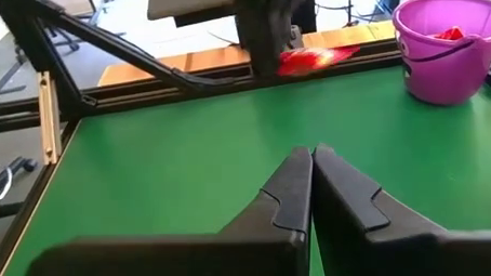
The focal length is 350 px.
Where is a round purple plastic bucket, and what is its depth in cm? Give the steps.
Position in the image: (445, 63)
Edge pixels: (395, 11), (488, 69)
Apparent size = sqrt((488 - 395)^2 + (69 - 11)^2) = 110 px
Actual size: about 15.8 cm
Depth = focal length * actual size / apparent size = 350 * 15.8 / 110 = 50.3 cm
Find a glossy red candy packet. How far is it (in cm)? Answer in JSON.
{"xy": [303, 61], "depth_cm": 35.5}
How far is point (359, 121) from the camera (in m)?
0.554
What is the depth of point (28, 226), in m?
0.461
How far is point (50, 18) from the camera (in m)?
0.529
